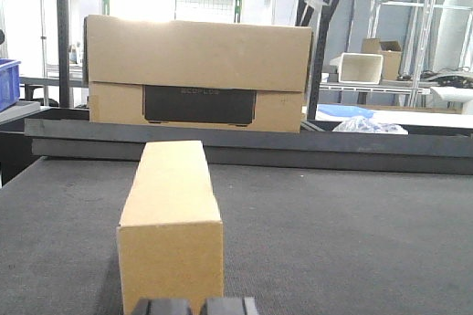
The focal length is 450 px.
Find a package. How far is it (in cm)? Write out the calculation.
Location: (171, 224)
Endpoints: (117, 232), (222, 229)
Size in pixels = sqrt((222 - 117)**2 + (232 - 229)**2) = 105 px
Physical size ~ 5.4 cm
Depth = focal length * physical size / size in pixels = 450 * 5.4 / 105 = 23.1 cm
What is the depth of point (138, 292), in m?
0.238
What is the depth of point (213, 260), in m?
0.237
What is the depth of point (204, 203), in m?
0.257
